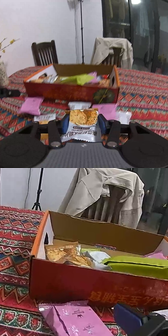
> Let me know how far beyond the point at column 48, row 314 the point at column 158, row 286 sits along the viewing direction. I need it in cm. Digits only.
4.4
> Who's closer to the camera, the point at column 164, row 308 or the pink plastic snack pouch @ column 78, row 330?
pink plastic snack pouch @ column 78, row 330
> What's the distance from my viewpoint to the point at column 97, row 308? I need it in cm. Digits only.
27.1
